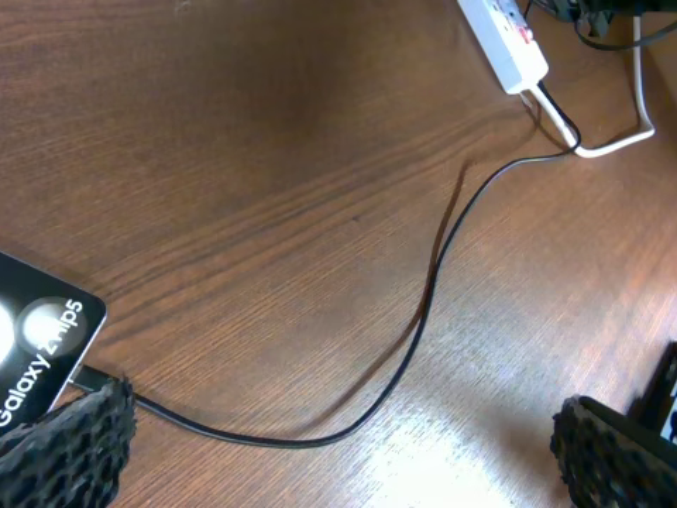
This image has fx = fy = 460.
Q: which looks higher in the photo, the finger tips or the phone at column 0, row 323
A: The phone at column 0, row 323
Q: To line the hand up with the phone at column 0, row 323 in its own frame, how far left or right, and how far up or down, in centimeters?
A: Left 15 cm / down 4 cm
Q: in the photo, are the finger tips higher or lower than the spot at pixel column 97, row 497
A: Higher
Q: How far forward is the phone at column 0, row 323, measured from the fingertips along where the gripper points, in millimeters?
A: 94 mm
